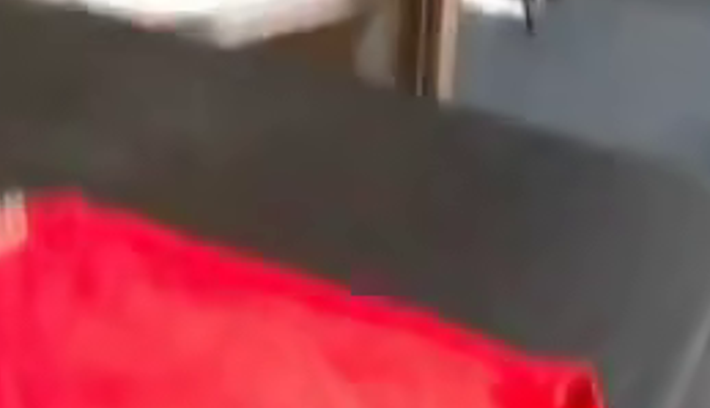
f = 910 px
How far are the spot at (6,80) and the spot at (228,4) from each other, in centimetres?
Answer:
Approximately 29.3 cm
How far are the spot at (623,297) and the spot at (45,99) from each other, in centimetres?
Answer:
Approximately 44.7 cm
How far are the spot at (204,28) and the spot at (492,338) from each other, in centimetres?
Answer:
Approximately 64.0 cm
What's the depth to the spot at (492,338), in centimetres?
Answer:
Approximately 39.4 cm
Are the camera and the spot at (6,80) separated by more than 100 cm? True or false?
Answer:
False
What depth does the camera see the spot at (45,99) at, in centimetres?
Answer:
Approximately 69.1 cm
